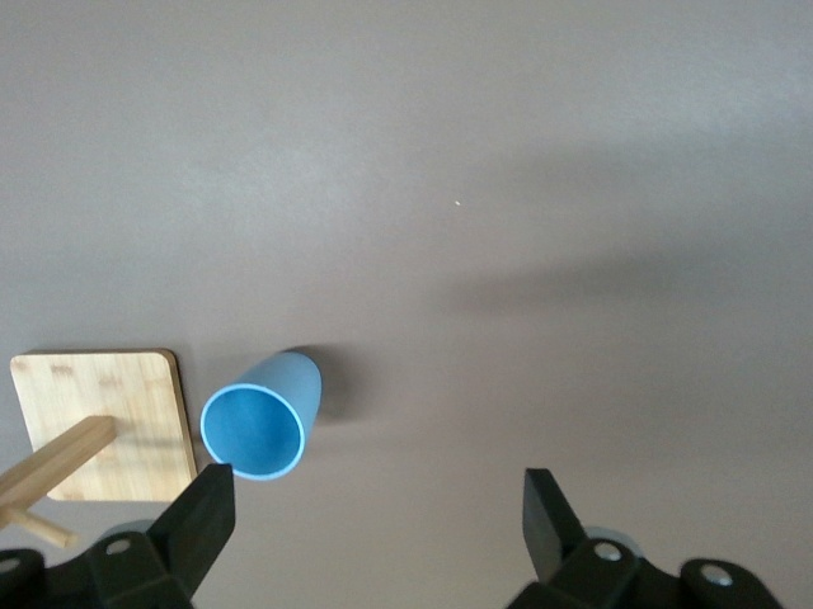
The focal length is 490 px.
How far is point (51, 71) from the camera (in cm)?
40.3
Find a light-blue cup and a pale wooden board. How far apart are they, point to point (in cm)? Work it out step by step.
Light-blue cup: at (258, 419), depth ≈ 42.4 cm
Pale wooden board: at (128, 386), depth ≈ 46.3 cm
Gap in the image plane ≈ 13.7 cm
Depth gap = 46.3 − 42.4 = 3.9 cm
Total distance = √(gap in the image plane² + depth gap²) = √(13.7² + 3.9²) = 14.2 cm
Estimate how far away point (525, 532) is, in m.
0.149
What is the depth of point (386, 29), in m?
0.379
